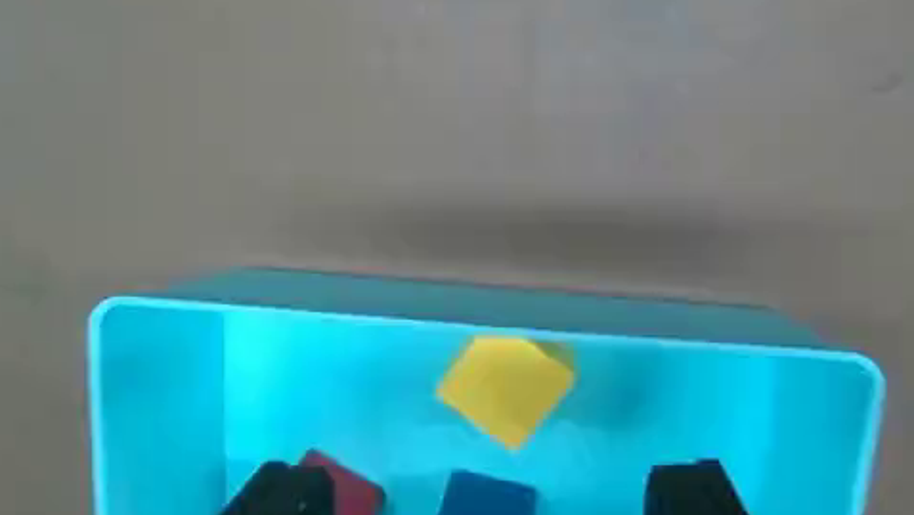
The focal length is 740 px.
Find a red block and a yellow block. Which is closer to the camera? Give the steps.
Red block: at (358, 498), depth ~ 38.8 cm
Yellow block: at (503, 383), depth ~ 34.3 cm
Comparison: 34.3 < 38.8
Closer: yellow block
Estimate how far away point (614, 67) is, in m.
0.37
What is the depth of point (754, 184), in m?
0.38
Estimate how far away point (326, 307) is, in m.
0.30
